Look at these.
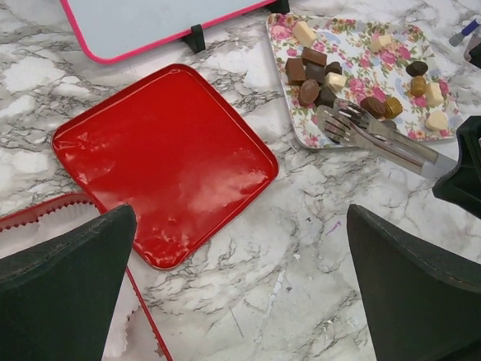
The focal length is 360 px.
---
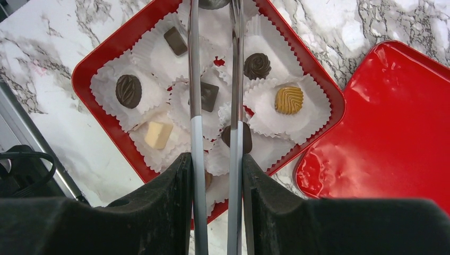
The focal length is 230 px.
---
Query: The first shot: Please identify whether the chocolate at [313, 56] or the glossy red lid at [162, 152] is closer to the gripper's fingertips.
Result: glossy red lid
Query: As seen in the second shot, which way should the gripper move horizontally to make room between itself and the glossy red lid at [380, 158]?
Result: left
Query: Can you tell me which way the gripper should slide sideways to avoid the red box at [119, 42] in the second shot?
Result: right
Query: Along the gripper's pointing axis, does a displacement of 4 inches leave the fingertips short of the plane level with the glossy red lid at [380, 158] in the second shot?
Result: no
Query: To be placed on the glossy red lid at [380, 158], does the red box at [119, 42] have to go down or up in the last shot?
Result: down
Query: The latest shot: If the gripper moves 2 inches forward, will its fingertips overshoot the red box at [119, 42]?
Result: no
